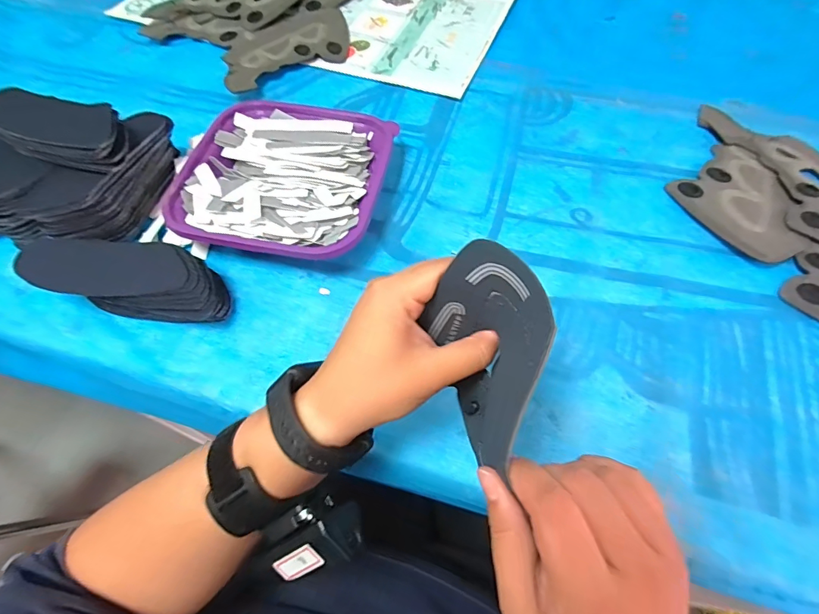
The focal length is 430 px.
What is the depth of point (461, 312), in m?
0.182
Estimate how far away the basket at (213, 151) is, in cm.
41.6
